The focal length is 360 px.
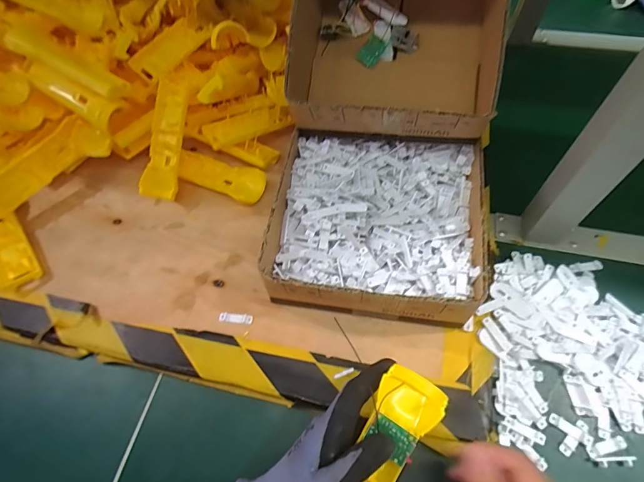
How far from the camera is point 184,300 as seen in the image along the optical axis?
410mm

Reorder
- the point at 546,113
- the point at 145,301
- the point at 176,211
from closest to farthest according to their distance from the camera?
the point at 145,301, the point at 176,211, the point at 546,113

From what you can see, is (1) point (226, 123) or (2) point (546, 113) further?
(2) point (546, 113)

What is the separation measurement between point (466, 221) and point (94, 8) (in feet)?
1.970

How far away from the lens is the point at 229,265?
43.5 cm

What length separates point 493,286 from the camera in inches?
15.80

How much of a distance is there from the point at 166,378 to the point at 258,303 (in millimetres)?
120

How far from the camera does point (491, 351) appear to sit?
0.371m

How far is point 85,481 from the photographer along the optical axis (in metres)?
0.342

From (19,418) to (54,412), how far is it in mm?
39

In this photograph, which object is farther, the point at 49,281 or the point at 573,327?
the point at 49,281

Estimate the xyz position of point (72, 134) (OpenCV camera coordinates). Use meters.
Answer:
(-0.331, -0.141, 0.477)

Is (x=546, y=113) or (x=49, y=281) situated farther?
(x=546, y=113)

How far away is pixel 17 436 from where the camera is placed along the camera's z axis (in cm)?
36.6

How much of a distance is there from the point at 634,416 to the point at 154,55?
69.8 centimetres

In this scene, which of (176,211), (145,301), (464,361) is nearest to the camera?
(464,361)

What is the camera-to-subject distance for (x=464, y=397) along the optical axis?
348 millimetres

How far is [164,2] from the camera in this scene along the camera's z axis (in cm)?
50.8

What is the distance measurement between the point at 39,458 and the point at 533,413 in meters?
0.485

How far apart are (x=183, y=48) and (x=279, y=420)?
50.5 centimetres

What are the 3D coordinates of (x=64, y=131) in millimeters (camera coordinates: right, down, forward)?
(-335, -143, 468)

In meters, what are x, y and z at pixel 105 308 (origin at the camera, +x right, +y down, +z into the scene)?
(-0.248, 0.077, 0.411)

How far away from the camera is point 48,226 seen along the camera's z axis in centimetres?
46.5
